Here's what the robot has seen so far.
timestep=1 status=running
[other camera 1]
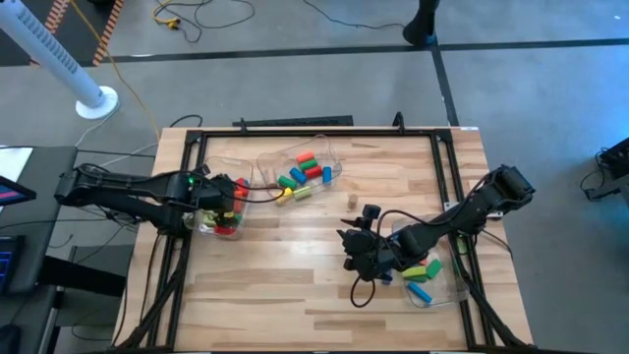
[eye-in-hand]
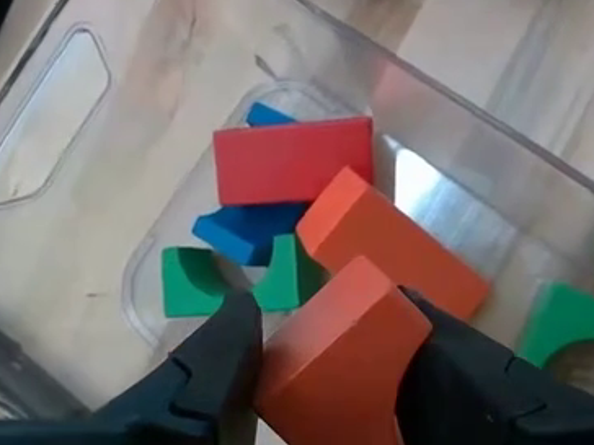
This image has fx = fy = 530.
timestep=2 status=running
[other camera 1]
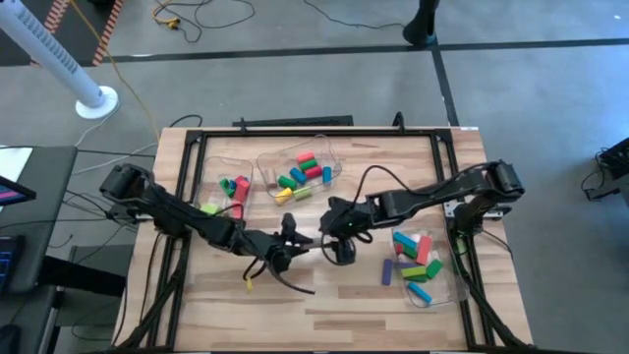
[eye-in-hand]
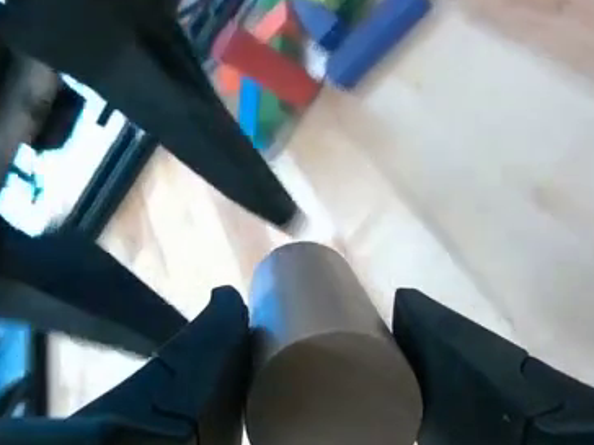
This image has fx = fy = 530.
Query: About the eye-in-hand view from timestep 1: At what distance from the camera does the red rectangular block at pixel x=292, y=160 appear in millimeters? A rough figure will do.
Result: 204 millimeters
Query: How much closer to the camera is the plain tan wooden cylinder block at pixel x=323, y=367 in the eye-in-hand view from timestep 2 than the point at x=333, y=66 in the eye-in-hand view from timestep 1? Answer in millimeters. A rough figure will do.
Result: 163 millimeters
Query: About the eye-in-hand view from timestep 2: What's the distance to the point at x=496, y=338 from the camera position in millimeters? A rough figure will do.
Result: 83 millimeters
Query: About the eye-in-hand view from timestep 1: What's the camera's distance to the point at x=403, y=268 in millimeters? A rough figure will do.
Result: 192 millimeters
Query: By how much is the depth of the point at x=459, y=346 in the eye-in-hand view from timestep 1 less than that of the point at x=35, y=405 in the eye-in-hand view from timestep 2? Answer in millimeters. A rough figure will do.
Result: 482 millimeters
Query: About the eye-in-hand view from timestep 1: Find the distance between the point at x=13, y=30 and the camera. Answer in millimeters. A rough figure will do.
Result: 315 millimeters
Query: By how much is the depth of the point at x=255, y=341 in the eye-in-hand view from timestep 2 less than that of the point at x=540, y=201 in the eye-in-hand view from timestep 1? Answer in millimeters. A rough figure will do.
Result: 121 millimeters
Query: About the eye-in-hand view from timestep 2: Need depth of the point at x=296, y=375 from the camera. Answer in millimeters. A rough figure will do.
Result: 85 millimeters
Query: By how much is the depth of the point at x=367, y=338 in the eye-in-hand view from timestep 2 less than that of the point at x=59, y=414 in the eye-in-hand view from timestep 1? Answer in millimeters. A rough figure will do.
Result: 184 millimeters
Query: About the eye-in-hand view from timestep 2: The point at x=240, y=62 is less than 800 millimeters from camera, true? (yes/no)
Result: yes
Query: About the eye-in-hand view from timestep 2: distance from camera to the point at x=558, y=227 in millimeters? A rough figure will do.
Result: 225 millimeters
